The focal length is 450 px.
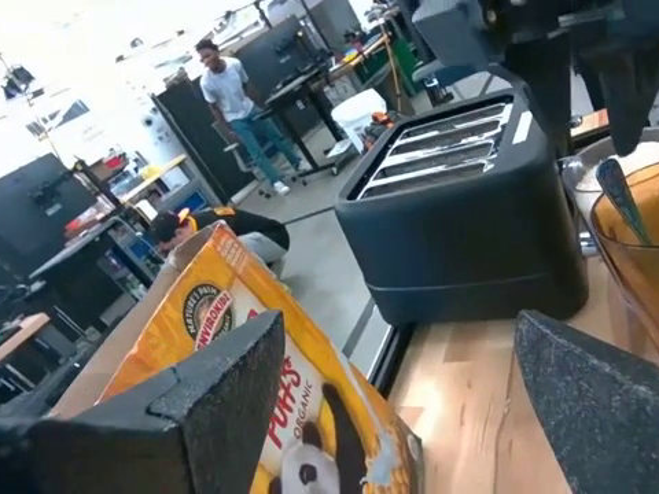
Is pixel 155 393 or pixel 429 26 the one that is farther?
pixel 429 26

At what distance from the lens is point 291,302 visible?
32.6 centimetres

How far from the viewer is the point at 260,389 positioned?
0.288ft

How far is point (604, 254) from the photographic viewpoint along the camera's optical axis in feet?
0.85

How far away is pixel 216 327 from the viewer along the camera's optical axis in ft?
0.81

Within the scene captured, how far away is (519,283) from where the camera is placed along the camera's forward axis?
398 mm

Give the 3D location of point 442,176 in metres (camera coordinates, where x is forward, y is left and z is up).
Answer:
(0.433, -0.112, 0.070)

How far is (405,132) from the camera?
57.8 cm

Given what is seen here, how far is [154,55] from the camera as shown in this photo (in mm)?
5213

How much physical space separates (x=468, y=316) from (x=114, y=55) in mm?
5580

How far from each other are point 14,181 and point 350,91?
312.6 cm

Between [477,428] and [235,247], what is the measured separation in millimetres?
256

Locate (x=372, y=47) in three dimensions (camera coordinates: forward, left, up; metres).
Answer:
(4.694, -0.463, 2.118)

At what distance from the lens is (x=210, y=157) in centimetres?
517.5

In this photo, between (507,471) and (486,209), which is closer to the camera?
(507,471)

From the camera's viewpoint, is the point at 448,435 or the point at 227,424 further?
the point at 448,435

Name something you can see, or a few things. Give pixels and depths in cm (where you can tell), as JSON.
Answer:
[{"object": "cereal box", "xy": [317, 428], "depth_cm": 28.5}, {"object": "person", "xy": [232, 95]}]

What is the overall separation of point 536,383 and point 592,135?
0.67m
